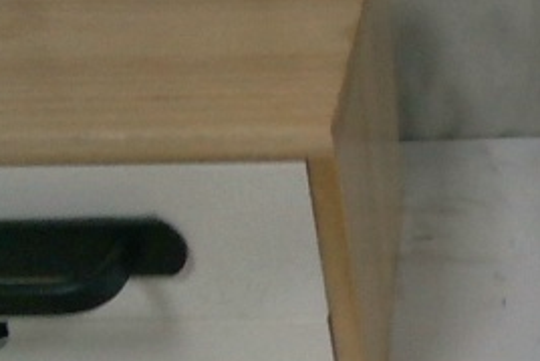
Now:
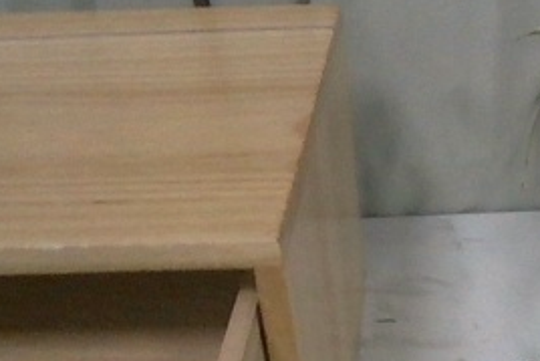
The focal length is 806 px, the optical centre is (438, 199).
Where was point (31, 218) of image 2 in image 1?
[93, 111]
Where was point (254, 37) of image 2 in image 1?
out of view
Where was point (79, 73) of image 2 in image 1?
out of view
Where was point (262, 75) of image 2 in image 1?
out of view
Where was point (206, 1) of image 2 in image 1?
out of view
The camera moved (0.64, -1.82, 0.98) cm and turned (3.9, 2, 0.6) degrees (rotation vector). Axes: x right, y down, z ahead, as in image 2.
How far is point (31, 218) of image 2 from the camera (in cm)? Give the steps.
Match in image 1: (93, 111)
Lens distortion: small
Without the rotation = (93, 111) rotated by (-3.9, -2, -0.6) degrees = (60, 169)
Shift in y = 169 - 218 = -49 px
Pixels from centre = 169 - 199 = -30 px
Depth = (focal length · move down - pixels from centre · move ahead) / shift = (806 · (-1.82) - (-30) · 0.98) / (-49) = (-1466.92 - (-29.4)) / (-49) = -1437.52 / (-49) = 29.3 cm
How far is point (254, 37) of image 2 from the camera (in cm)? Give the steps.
Match in image 1: out of view, so can't triangulate
Estimated depth ≈ 45.2 cm
